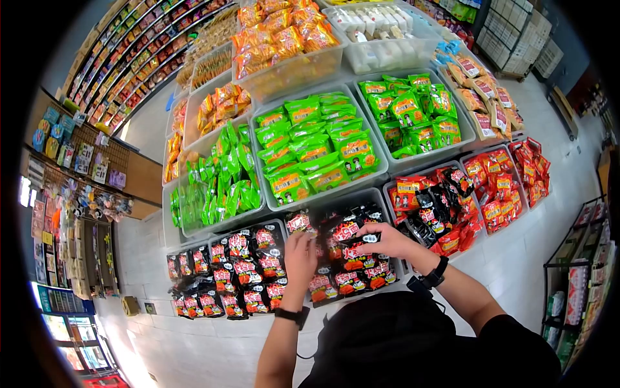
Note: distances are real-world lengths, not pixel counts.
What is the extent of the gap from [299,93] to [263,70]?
0.17m

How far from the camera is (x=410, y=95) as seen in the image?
1.514 feet

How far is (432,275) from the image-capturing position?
35.3 cm

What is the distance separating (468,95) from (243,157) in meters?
0.72

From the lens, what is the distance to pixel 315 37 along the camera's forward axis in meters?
0.36

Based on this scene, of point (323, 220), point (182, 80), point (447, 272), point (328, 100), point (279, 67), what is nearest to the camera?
point (447, 272)

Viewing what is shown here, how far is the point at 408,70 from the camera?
519mm

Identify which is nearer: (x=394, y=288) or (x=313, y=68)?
(x=313, y=68)

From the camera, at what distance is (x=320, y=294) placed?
0.52 meters

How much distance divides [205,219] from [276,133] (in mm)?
339

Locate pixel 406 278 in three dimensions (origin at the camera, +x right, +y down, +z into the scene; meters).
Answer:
(0.256, 0.244, 0.514)

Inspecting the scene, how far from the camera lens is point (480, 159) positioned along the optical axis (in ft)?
1.83

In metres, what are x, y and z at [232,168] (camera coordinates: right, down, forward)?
(-0.233, -0.071, 0.488)

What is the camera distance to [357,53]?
0.46 metres

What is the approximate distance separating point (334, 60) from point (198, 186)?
2.393ft

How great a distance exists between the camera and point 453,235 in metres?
0.50

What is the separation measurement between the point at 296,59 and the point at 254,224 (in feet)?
1.62

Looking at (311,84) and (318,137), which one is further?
(311,84)

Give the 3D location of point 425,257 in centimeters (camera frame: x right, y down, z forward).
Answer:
(22.6, 13.4, 37.0)

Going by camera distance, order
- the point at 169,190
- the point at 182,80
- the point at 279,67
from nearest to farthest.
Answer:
the point at 279,67, the point at 169,190, the point at 182,80

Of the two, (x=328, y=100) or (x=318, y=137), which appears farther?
(x=328, y=100)

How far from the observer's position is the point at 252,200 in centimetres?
46.6

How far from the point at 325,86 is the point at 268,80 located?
176mm
